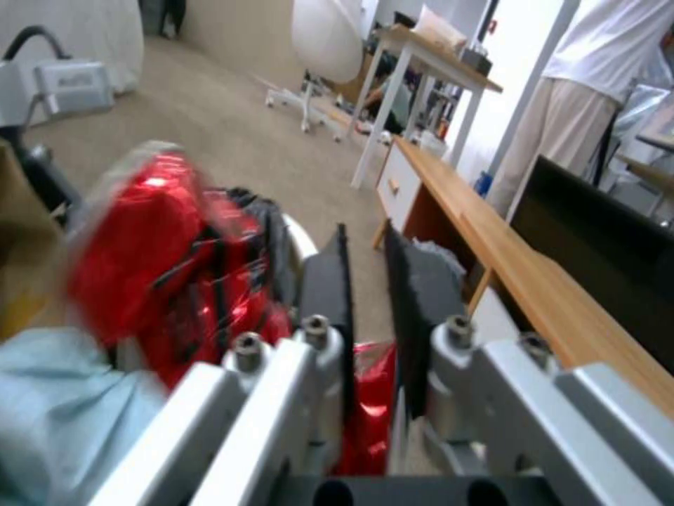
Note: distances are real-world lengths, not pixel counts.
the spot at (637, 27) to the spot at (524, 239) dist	0.812 metres
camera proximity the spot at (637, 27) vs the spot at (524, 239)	the spot at (524, 239)
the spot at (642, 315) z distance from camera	0.728 metres
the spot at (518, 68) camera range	3.010 metres
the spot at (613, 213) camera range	0.849 metres
